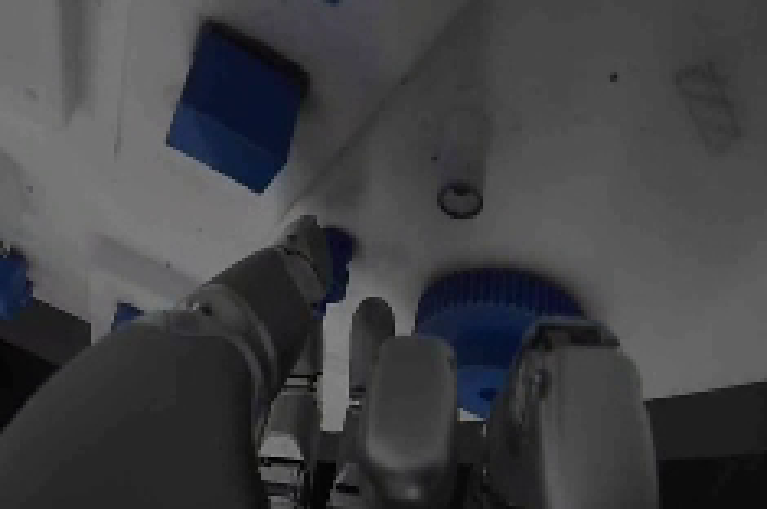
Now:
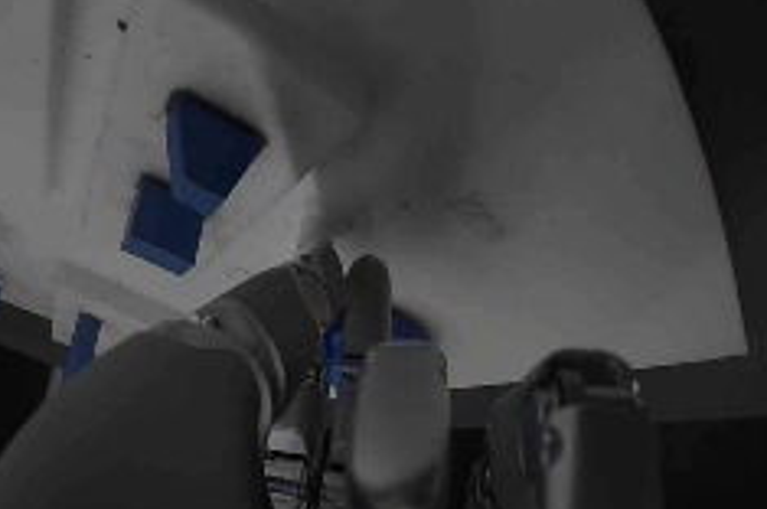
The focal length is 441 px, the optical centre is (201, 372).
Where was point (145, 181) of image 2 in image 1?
[206, 33]
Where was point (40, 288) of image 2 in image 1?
[73, 277]
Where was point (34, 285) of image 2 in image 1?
[66, 273]
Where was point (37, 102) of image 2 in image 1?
out of view
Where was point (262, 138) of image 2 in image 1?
out of view
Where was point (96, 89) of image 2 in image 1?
out of view
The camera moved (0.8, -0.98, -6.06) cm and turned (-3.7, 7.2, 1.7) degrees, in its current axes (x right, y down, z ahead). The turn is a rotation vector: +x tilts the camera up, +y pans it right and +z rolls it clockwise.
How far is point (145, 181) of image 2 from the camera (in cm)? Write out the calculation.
Match in image 1: (206, 33)
Lens distortion: too large to triangulate
Depth by eye ≈ 13.2 cm
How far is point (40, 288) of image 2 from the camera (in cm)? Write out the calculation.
Match in image 1: (73, 277)
Lens distortion: too large to triangulate
Depth by eye ≈ 30.2 cm
